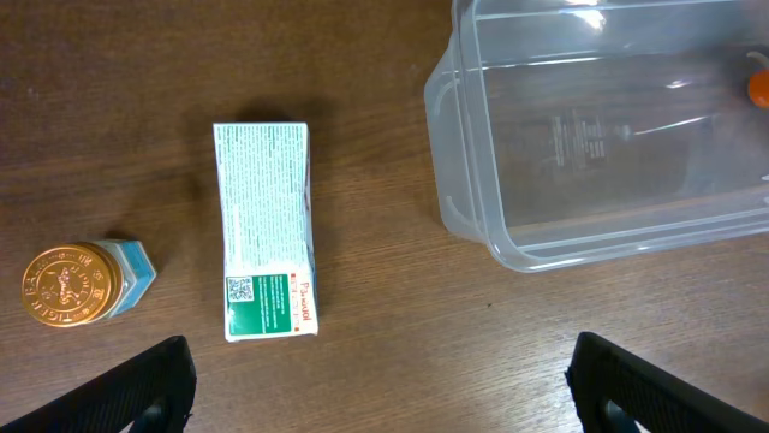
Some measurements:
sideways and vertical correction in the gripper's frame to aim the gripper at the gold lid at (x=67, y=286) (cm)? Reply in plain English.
The in-plane displacement from the gripper axis to the gold lid at (x=67, y=286) amounts to 14.6 centimetres to the left and 3.5 centimetres down.

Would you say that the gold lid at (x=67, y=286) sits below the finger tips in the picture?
No.

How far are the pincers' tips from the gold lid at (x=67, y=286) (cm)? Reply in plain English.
Measured from the fingertips, the gold lid at (x=67, y=286) is 16.8 centimetres away.

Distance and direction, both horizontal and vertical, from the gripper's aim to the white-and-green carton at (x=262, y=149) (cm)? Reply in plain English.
Pointing the fingers straight at the white-and-green carton calls for a shift of 6.7 centimetres to the left and 1.2 centimetres up.

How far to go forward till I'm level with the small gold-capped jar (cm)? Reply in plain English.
Projected onto the approach axis, the distance from the fingertips to the small gold-capped jar comes to 7.8 centimetres.

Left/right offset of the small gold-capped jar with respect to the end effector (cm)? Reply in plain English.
To line the gripper up with the small gold-capped jar, it needs to move 13.7 centimetres to the left.

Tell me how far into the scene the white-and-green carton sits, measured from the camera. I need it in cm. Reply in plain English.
The image puts the white-and-green carton at a depth of 21.4 centimetres.

